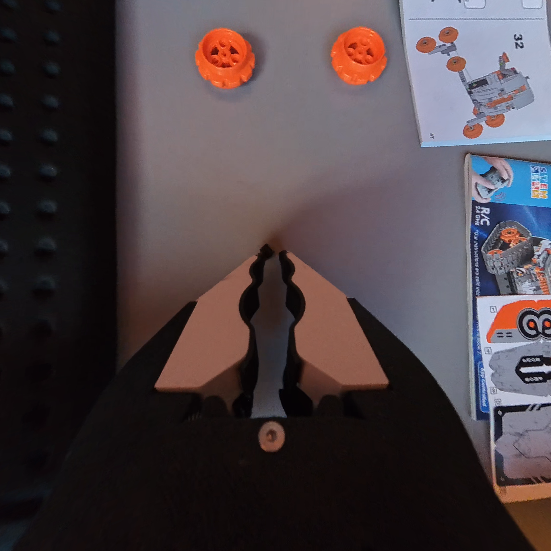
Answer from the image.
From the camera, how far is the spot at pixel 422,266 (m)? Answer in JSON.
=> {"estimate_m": 0.163}
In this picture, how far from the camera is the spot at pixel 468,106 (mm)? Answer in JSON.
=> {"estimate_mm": 178}
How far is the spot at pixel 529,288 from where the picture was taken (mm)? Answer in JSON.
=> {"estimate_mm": 164}
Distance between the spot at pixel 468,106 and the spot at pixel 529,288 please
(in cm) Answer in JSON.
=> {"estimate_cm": 14.4}
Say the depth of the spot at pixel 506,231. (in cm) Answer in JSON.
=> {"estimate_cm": 16.8}
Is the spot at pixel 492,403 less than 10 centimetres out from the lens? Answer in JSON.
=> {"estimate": false}
